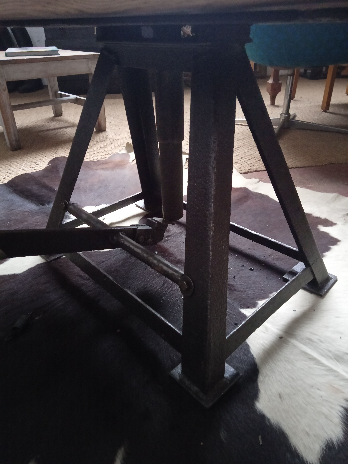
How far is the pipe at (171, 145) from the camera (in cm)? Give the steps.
Edge pixels: (168, 70), (172, 220)
Physical size ≈ 32.3 cm
Size in the image = sqrt((172 - 168)^2 + (220 - 70)^2) = 150 px
Focal length ≈ 350 px
Depth = focal length * physical size / size in the image = 350 * 32.3 / 150 = 75.4 cm
